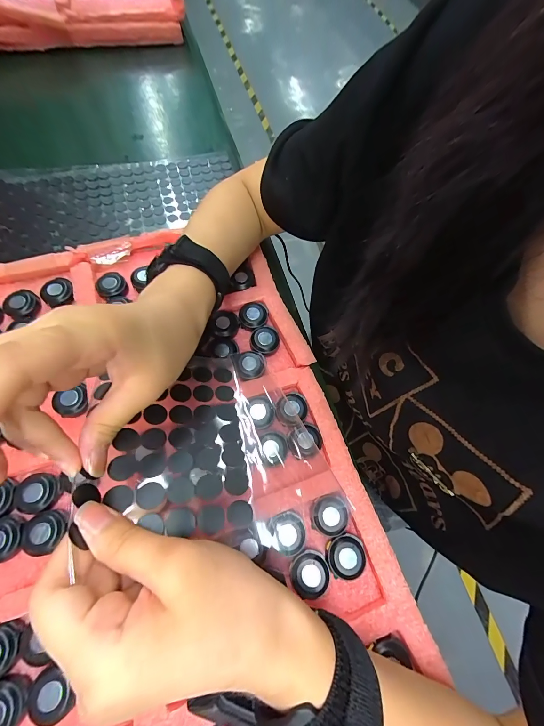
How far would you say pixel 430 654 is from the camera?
0.682 ft

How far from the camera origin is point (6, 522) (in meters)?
0.223

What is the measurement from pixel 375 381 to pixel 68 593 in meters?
0.218

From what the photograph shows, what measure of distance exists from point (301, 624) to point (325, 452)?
13.5cm

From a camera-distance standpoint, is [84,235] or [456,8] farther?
[84,235]

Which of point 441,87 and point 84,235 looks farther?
point 84,235

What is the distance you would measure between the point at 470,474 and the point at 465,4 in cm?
25.2

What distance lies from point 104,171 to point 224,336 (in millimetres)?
316

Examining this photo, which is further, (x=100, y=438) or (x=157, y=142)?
(x=157, y=142)

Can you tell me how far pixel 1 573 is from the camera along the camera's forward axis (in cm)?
21.6

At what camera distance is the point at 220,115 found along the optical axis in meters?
0.486

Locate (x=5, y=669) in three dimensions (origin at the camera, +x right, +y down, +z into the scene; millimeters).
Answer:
(-171, 197, 192)

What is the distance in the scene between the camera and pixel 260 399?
0.271m

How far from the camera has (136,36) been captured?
0.531m

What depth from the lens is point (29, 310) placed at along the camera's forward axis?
293mm

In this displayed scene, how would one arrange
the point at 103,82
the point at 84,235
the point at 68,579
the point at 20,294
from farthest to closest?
the point at 103,82 > the point at 84,235 > the point at 20,294 > the point at 68,579

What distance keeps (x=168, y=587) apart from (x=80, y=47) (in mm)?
814

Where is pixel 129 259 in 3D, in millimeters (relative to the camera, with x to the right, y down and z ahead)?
(-158, -114, 329)

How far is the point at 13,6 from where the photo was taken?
48.4 centimetres

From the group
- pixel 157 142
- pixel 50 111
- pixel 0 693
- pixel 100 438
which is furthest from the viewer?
pixel 50 111

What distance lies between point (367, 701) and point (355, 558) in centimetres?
9.8

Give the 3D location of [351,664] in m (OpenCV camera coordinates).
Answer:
(0.036, 0.137, 0.136)

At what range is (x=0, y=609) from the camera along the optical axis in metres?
0.202
